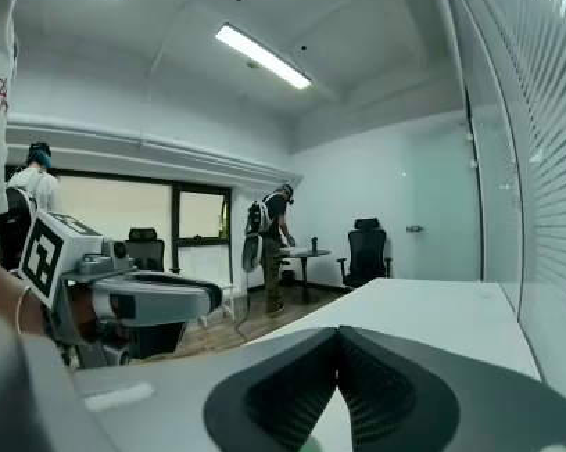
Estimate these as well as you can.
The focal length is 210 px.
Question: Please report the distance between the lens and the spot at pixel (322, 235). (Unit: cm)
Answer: about 346.0 cm

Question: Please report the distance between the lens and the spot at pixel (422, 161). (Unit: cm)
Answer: about 220.3 cm

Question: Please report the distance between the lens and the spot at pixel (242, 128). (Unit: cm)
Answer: about 349.3 cm

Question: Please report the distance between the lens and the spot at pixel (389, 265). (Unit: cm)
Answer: about 223.5 cm

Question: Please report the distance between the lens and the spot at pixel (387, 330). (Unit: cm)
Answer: about 46.3 cm

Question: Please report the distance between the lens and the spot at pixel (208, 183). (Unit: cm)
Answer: about 349.1 cm

